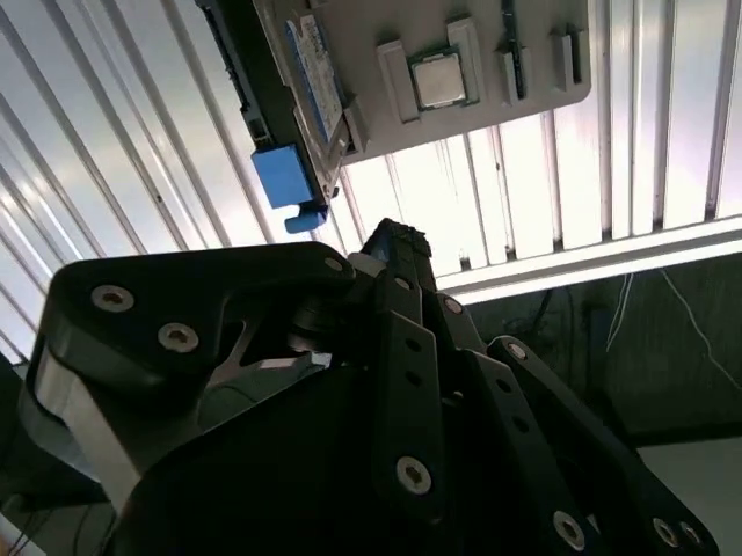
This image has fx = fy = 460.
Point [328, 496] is 31.8 cm above the table.
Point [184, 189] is 0.0 cm above the table.
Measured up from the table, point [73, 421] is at 30.9 cm.
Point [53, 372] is 30.5 cm above the table.
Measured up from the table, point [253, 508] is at 32.3 cm.
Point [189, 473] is 32.1 cm above the table.
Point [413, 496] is 31.9 cm above the table.
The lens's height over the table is 35.6 cm.
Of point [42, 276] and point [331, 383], point [42, 276] is lower.
